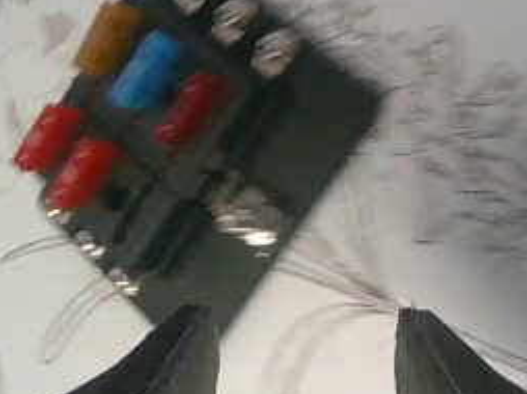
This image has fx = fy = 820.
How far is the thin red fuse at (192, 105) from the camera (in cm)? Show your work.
True span ≈ 2.0 cm
Opposite edges: (166, 146), (213, 73)
Span in the image = √((213 - 166)² + (146 - 73)²) = 87 px
Depth = focal length · true span / span in the image = 820 · 2.0 / 87 = 18.9 cm
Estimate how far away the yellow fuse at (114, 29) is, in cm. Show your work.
True span ≈ 1.9 cm
Opposite edges: (92, 74), (127, 5)
Span in the image = √((127 - 92)² + (74 - 5)²) = 77 px
Depth = focal length · true span / span in the image = 820 · 1.9 / 77 = 20.2 cm
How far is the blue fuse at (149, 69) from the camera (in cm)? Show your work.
True span ≈ 2.0 cm
Opposite edges: (124, 107), (170, 38)
Span in the image = √((170 - 124)² + (107 - 38)²) = 83 px
Depth = focal length · true span / span in the image = 820 · 2.0 / 83 = 19.8 cm
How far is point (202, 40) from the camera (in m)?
0.197
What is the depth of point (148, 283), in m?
0.222
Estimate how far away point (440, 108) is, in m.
0.190
